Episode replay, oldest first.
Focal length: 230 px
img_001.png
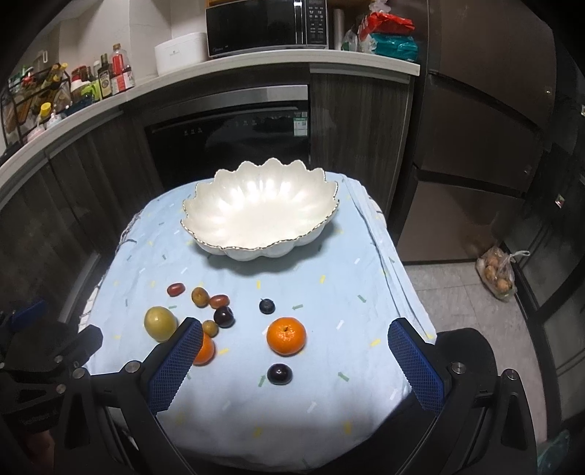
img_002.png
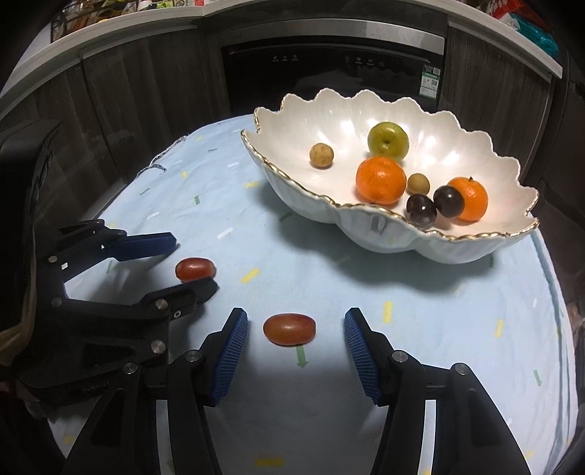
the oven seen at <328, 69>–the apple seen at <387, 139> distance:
16 inches
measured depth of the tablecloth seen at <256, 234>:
7 inches
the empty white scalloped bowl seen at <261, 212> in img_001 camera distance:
18 inches
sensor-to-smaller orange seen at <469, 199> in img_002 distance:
6 inches
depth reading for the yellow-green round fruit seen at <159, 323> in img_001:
10 inches
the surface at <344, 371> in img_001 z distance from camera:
9 inches
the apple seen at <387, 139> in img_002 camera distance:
8 inches
